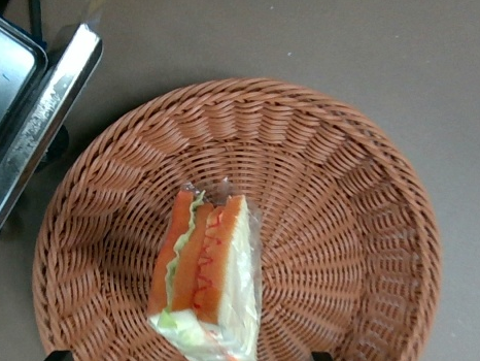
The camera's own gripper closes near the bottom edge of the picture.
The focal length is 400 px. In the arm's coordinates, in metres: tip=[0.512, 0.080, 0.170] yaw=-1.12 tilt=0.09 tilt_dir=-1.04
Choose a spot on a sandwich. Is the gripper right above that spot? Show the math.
Sandwich: pixel (204, 299)
Where the gripper would land: (192, 320)
Error right in the image ≈ 0.007 m
Error up in the image ≈ 0.009 m
Image right, in the arm's axes = (cos(yaw), sin(yaw)) = (cos(-1.12), sin(-1.12)) = (0.436, -0.900)
Image up, in the arm's axes = (-sin(yaw), cos(yaw)) = (0.900, 0.436)
Move = error right × image right + error up × image up = 0.007 × (0.436, -0.900) + 0.009 × (0.900, 0.436) = (0.011, -0.002) m
Target = tip + move = (0.512, 0.080) + (0.011, -0.002) = (0.523, 0.078) m
Length of the move = √(0.011² + (-0.002)²) = 0.011 m
Lined up (within 0.02 m)? 0.011 < 0.02, so yes
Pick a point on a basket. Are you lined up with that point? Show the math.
Basket: pixel (352, 263)
Where the gripper would land: (192, 320)
Error right in the image ≈ 0.134 m
Error up in the image ≈ -0.003 m
Image right, in the arm's axes = (cos(yaw), sin(yaw)) = (cos(-1.12), sin(-1.12)) = (0.436, -0.900)
Image up, in the arm's axes = (-sin(yaw), cos(yaw)) = (0.900, 0.436)
Move = error right × image right + error up × image up = 0.134 × (0.436, -0.900) + (-0.003) × (0.900, 0.436) = (0.056, -0.122) m
Target = tip + move = (0.512, 0.080) + (0.056, -0.122) = (0.568, -0.042) m
Length of the move = √(0.056² + (-0.122)²) = 0.134 m
Lined up (within 0.02 m)? 0.134 ≥ 0.02, so no
